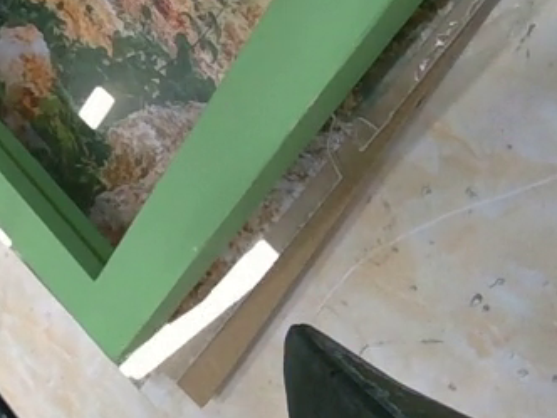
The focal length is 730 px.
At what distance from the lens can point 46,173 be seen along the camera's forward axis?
0.240 metres

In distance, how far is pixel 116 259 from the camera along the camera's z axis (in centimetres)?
20.7

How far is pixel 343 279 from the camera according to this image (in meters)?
0.203

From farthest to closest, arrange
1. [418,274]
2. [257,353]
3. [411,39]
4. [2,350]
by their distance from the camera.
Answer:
[2,350], [257,353], [418,274], [411,39]

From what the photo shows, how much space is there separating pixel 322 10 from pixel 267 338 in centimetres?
10.9

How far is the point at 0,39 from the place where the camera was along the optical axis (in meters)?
0.235

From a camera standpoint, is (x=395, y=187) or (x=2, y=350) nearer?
(x=395, y=187)

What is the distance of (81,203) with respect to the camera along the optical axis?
240mm

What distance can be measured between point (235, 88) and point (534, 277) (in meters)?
0.080

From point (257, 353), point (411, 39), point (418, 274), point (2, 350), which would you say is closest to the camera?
point (411, 39)

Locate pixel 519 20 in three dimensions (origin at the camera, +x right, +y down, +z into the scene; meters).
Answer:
(0.047, -0.037, 0.159)

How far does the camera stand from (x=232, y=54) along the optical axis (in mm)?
192

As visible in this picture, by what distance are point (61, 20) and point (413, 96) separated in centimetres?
11.1

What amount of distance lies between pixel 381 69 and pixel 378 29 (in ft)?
0.080

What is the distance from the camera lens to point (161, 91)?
0.208 meters

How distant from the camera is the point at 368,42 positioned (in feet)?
0.497

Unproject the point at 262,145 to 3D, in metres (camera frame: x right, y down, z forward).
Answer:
(-0.004, -0.014, 0.168)

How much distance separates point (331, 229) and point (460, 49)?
0.185 feet

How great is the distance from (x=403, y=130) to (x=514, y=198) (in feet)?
0.093

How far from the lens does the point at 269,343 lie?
0.225 m

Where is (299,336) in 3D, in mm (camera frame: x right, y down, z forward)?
(3, 24, 140)

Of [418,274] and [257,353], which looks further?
[257,353]

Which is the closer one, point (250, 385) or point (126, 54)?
point (126, 54)
